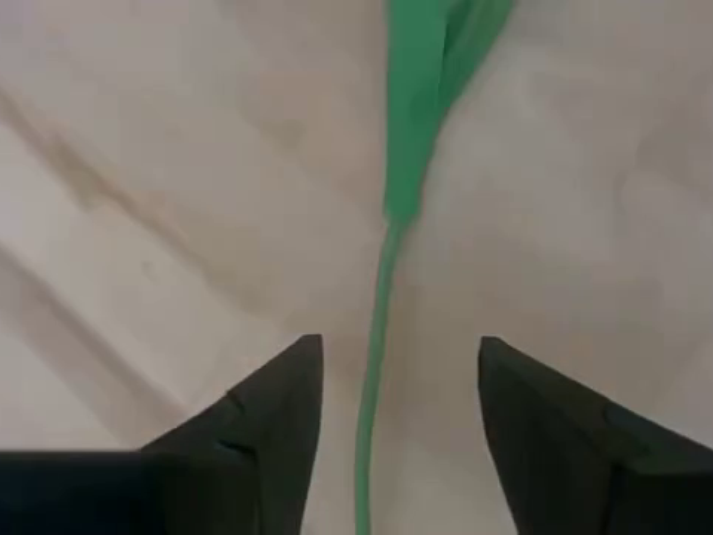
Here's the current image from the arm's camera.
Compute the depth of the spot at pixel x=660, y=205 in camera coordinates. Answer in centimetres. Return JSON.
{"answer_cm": 12.9}
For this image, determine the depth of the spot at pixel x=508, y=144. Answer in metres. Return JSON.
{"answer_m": 0.138}
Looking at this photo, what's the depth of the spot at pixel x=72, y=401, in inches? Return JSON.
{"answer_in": 7.0}
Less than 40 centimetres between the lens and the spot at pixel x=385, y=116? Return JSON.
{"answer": true}
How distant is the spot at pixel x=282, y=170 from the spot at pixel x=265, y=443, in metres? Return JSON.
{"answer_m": 0.109}
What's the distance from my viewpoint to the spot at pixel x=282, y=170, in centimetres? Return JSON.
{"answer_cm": 15.4}
